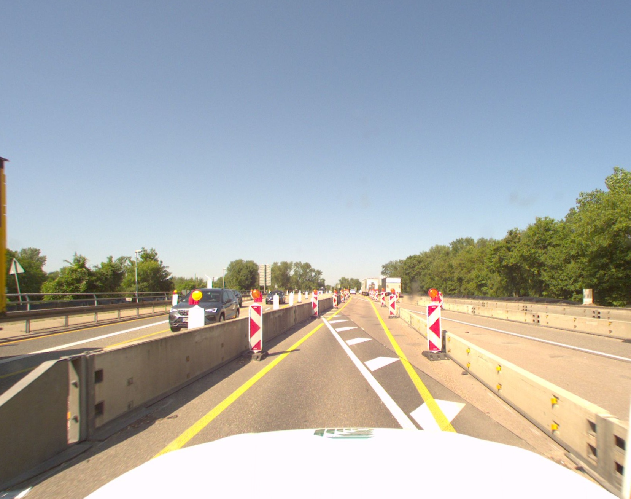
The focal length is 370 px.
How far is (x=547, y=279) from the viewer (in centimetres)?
3465

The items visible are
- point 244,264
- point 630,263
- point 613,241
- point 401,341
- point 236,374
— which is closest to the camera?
point 236,374

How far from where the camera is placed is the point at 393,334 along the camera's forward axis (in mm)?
12273

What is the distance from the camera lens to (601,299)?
29152mm

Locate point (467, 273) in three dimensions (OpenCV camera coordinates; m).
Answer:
(24.92, 3.92, 58.50)

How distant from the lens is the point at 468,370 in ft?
20.6

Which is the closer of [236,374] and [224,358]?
[236,374]

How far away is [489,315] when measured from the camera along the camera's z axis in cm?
1816

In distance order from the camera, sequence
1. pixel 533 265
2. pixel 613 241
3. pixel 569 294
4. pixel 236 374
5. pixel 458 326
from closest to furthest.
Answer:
pixel 236 374 < pixel 458 326 < pixel 613 241 < pixel 569 294 < pixel 533 265

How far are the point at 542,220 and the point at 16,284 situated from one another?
43.3 m

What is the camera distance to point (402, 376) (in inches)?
246

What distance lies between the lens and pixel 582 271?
106 ft

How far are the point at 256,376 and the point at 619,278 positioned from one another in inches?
1311

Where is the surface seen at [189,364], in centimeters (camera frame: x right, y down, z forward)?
(-204, 186, 601)

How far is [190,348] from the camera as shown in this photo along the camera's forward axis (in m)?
6.08

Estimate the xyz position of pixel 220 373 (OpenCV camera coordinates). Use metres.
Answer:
(-1.73, 2.27, 6.73)

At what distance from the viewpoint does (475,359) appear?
592 centimetres

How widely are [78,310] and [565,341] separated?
17.5m

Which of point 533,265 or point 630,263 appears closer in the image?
point 630,263

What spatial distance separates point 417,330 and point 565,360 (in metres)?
5.55

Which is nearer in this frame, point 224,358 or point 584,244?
point 224,358

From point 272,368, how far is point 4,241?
5730 mm

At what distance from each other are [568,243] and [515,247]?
6.46m
